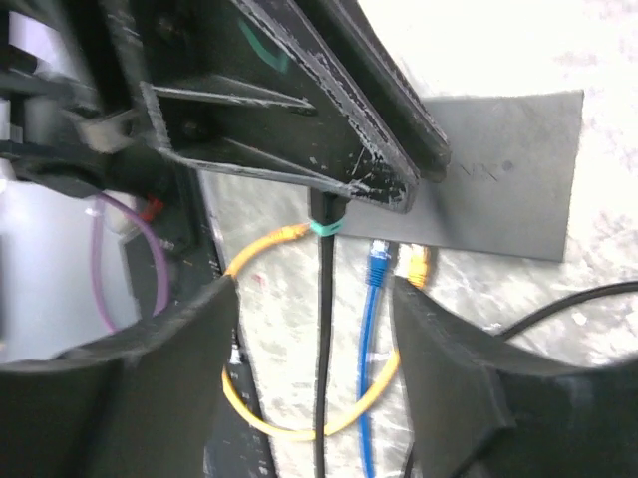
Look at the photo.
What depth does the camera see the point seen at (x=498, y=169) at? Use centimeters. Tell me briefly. Close to 23.9cm.
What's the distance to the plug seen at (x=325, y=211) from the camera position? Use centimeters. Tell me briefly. It's 13.5cm away.
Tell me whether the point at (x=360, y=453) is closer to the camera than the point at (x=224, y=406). yes
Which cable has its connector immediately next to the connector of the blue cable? The yellow cable has its connector immediately next to that of the blue cable.
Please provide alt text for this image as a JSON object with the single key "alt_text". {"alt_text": "A black robotic gripper with a black cable at its tip, above a speckled surface with coloured cables and a grey panel."}
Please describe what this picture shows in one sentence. The picture shows a close view of a black mechanical gripper over a speckled pale surface, with a black cable at its tip and yellow, blue and purple cables and a flat grey panel nearby.
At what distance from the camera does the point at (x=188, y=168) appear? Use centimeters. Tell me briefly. Its depth is about 40.5cm.
